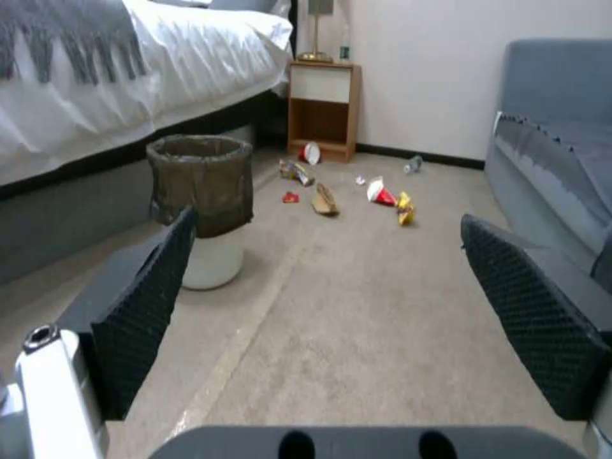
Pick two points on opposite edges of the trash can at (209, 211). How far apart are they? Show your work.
Actual span ≈ 23.3 cm
Opposite edges: (151, 213), (252, 210)
Apparent span = √((252 − 151)² + (213 − 210)²) = 101 px
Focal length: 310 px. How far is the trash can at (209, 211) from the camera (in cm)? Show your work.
Distance = focal length × actual span ÷ apparent span = 310 × 23.3 ÷ 101 = 71.5 cm
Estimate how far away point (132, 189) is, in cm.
101.1
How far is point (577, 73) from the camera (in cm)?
144.7
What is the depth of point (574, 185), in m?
0.702
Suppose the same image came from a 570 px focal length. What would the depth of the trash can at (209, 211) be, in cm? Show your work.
Distance = focal length × actual span ÷ apparent span = 570 × 23.3 ÷ 101 = 131.5 cm
